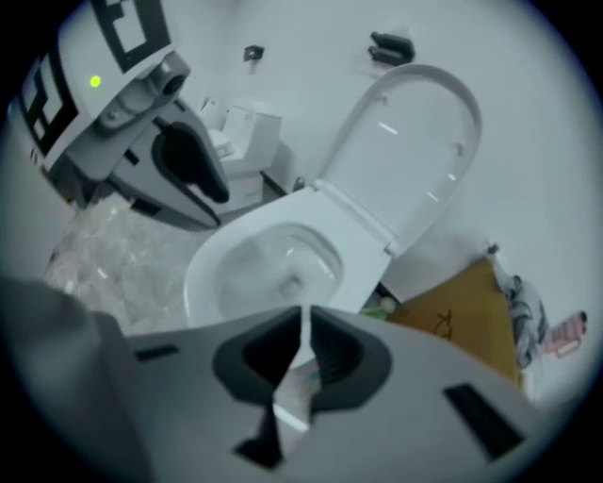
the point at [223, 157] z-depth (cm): 61.9
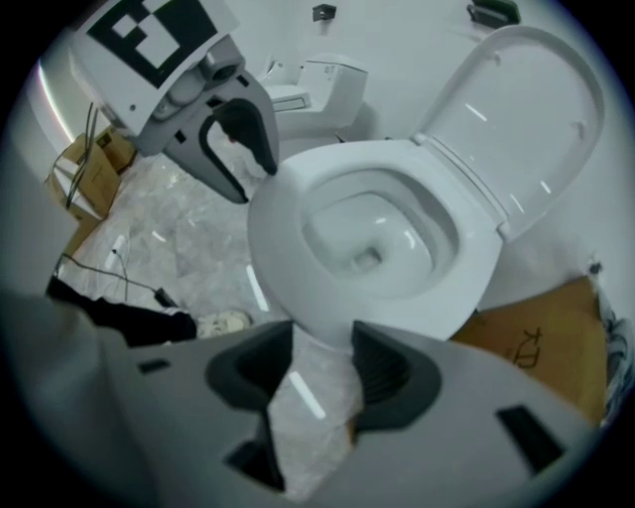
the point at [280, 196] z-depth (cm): 14.3
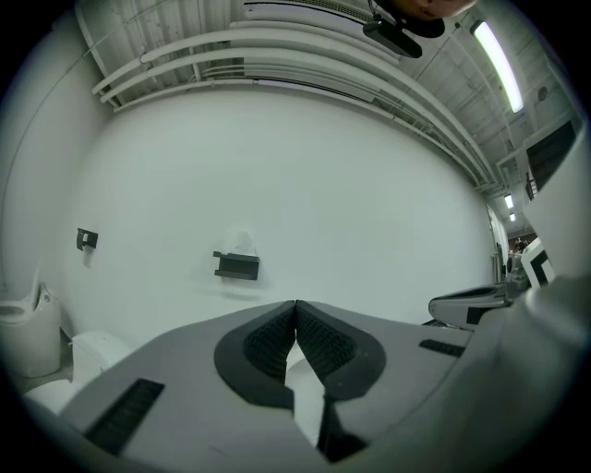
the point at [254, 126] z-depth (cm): 75.7
